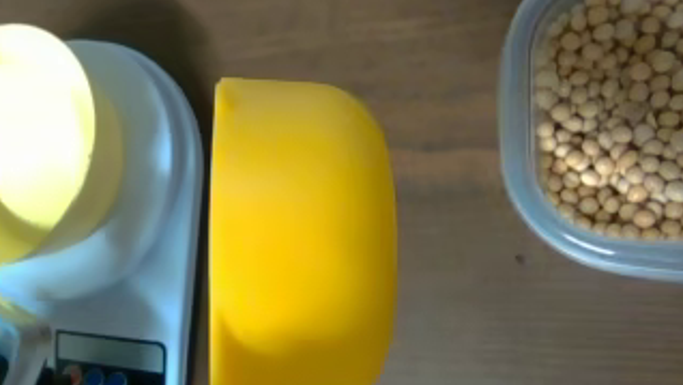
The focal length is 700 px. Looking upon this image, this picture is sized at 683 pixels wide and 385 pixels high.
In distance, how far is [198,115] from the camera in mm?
377

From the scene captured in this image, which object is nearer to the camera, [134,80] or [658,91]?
[658,91]

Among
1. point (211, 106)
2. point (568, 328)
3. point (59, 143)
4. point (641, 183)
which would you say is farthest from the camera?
point (211, 106)

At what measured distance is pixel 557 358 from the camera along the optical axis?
0.313 m

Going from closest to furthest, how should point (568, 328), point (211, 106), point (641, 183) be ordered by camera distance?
1. point (641, 183)
2. point (568, 328)
3. point (211, 106)

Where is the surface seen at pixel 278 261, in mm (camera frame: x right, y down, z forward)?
(-9, 9, 96)

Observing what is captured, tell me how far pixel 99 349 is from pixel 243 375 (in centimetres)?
27.6

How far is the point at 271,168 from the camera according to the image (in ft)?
0.326

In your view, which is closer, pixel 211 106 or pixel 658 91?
pixel 658 91

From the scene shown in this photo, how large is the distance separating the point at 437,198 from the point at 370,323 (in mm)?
243

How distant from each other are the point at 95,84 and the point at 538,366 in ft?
0.752

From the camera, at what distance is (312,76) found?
14.42 inches

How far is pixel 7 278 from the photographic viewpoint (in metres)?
0.350

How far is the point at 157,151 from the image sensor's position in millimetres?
337

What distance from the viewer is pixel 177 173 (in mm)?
342

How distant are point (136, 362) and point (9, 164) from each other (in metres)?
0.126

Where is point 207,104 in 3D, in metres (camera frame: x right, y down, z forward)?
(-0.073, -0.048, 0.377)

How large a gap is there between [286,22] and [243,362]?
1.000 ft

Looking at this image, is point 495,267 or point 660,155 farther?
point 495,267

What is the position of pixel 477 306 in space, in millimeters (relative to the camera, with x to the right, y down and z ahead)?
(59, 51, 325)

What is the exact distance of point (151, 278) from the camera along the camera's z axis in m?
0.339

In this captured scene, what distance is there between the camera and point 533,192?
0.263 m

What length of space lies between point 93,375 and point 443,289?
0.590 feet
